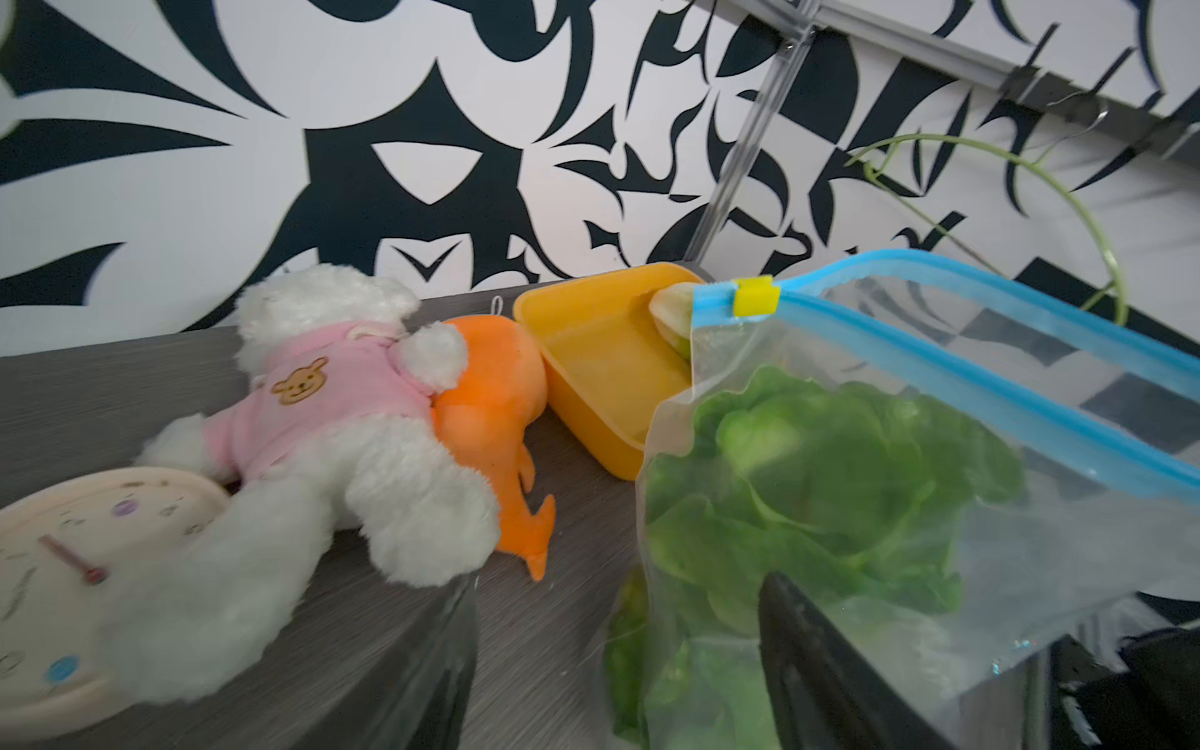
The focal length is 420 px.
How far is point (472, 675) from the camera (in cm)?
9.5
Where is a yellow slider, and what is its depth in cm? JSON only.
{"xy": [755, 297], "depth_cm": 15.4}
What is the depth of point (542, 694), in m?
0.284
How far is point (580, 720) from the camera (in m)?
0.281
